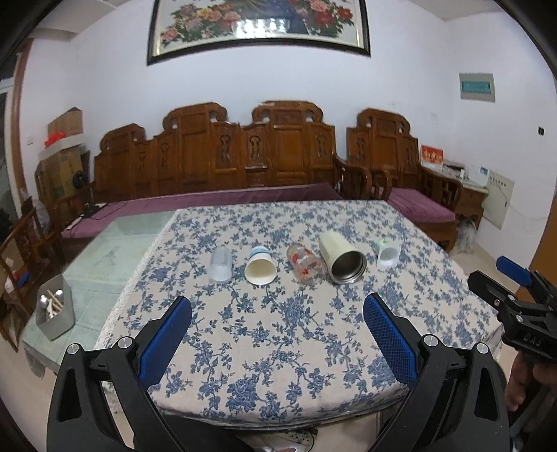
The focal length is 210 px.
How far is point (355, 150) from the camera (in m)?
1.504
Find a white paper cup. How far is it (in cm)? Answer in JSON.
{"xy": [260, 272], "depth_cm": 48.1}
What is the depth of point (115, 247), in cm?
63.1
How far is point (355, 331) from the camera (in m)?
0.362
